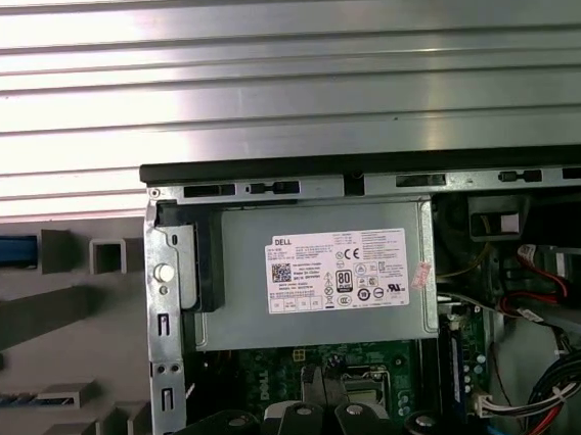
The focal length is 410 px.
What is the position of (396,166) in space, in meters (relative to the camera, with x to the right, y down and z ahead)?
(0.056, -0.027, 0.212)

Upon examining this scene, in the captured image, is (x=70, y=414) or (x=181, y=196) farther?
(x=70, y=414)

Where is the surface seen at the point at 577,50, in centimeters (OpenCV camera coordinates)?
(28.0, -16.3, 38.8)

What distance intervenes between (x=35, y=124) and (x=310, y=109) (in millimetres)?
259

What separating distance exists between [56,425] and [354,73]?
422 millimetres

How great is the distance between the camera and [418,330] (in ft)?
0.720

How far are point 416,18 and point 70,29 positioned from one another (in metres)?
0.331

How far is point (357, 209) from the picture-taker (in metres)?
0.221

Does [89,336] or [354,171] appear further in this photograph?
[89,336]

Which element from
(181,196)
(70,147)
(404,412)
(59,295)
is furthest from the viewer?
(70,147)

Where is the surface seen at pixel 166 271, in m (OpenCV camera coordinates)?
(-0.063, 0.027, 0.207)

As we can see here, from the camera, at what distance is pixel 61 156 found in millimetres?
381

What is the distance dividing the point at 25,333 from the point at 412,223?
27.0 centimetres

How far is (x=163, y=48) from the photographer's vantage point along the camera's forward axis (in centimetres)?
38.6

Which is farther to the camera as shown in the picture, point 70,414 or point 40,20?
point 40,20

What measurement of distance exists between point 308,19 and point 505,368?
1.229 ft

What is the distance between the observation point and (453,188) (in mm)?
214

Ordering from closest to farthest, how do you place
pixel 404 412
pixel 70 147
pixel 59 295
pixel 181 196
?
pixel 181 196 → pixel 59 295 → pixel 404 412 → pixel 70 147

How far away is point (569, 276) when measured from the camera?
0.292 meters

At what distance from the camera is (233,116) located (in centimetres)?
38.4

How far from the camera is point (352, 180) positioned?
0.214 m

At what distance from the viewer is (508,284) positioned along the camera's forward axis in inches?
13.41

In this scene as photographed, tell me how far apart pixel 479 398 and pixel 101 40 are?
0.470 meters
